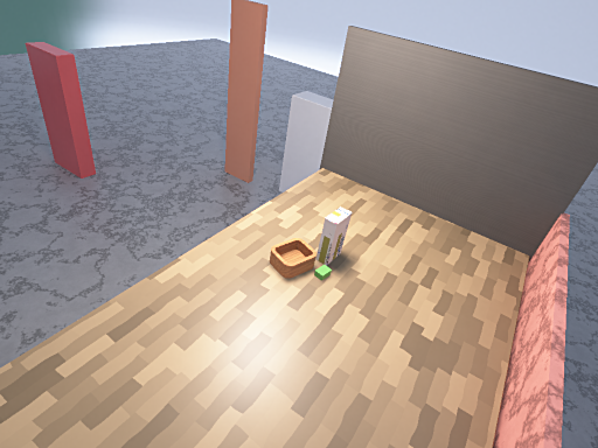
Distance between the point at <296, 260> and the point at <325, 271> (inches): 3 inches
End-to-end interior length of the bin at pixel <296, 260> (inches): 3 inches
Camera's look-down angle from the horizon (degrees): 35 degrees
